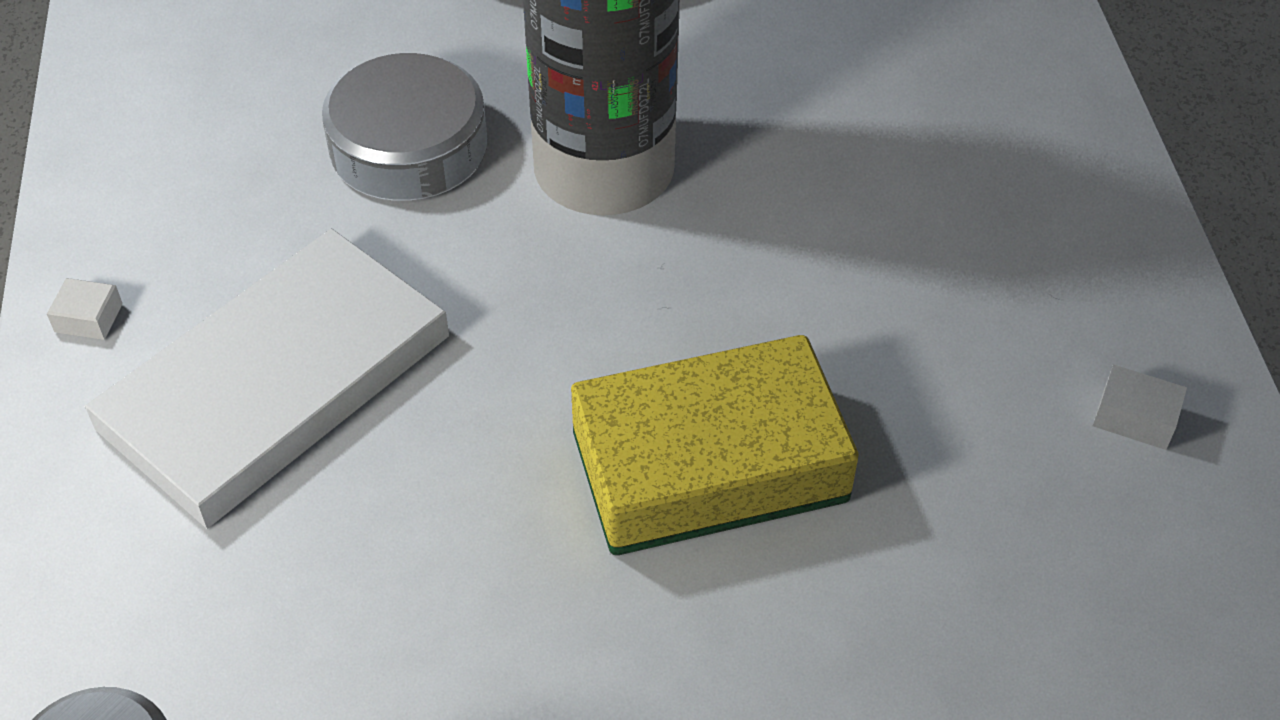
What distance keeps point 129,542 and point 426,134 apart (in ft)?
0.843

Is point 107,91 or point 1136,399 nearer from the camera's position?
point 1136,399

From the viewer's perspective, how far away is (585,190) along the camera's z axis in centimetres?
84.4

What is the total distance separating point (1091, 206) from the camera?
86.2cm

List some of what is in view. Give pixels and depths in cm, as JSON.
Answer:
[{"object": "sponge", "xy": [712, 444], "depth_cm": 72.0}, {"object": "block", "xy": [84, 308], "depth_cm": 79.3}]

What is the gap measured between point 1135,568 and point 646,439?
0.224 metres

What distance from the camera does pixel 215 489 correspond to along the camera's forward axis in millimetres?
723

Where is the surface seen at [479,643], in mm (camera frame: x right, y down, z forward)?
(-69, 121, 699)

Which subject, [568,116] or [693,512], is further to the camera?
[568,116]

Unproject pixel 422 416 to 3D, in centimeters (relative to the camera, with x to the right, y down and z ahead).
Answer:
(-10.3, 2.7, 77.4)

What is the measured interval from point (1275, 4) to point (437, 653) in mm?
1614

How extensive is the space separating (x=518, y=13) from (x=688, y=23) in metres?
0.100

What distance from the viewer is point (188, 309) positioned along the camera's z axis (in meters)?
0.815

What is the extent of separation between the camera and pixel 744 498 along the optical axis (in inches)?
28.22

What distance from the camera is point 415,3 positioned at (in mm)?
963

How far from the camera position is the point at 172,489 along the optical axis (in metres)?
0.733

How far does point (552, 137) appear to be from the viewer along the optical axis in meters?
0.826

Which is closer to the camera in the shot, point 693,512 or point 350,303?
point 693,512
